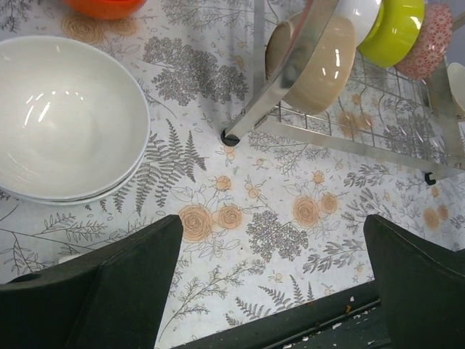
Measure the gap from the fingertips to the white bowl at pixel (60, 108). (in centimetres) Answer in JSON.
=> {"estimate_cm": 22.0}
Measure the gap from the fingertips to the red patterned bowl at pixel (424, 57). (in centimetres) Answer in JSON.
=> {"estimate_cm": 42.8}
